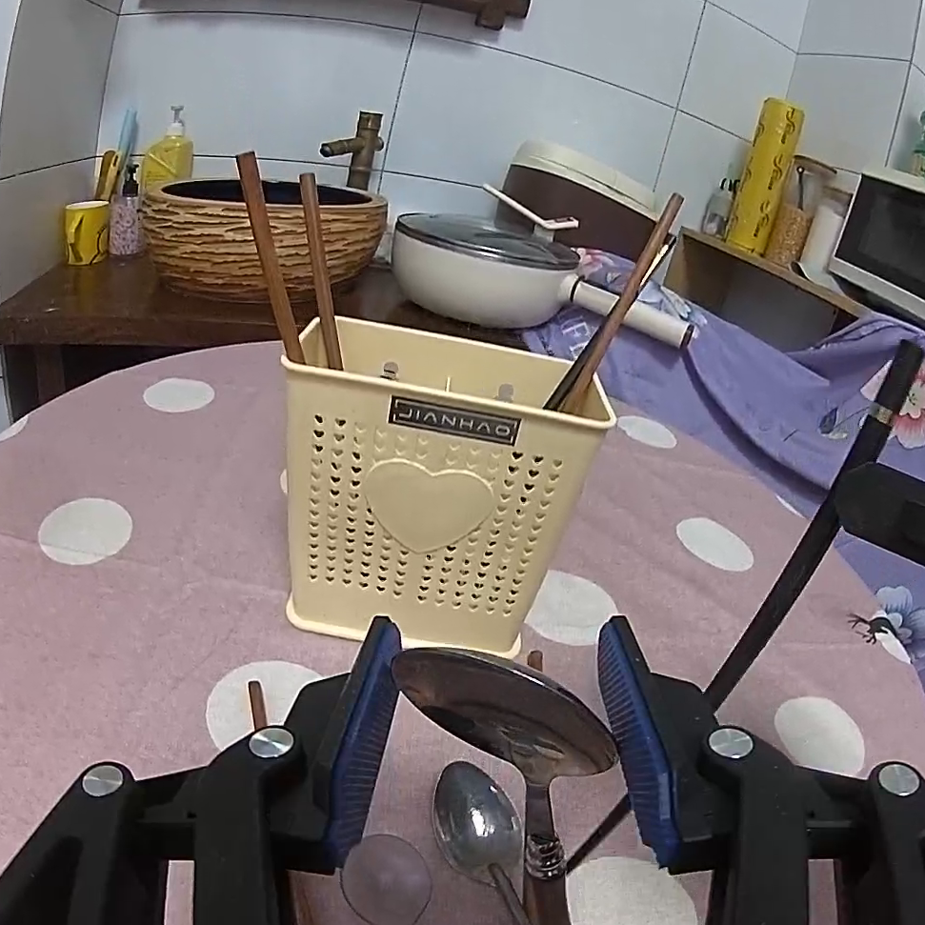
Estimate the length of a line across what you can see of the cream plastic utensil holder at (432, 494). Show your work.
Physical size ≈ 13.0 cm
Edge pixels: (287, 467), (569, 517)
Size in the image = √((569 − 287)² + (517 − 467)²) = 286 px
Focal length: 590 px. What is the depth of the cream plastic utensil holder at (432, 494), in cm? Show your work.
Distance = focal length × physical size / size in the image = 590 × 13.0 / 286 = 26.8 cm
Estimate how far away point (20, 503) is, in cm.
31.4
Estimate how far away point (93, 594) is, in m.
0.279
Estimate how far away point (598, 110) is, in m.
1.058
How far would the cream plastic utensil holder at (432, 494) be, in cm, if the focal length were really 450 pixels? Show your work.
Distance = focal length × physical size / size in the image = 450 × 13.0 / 286 = 20.5 cm
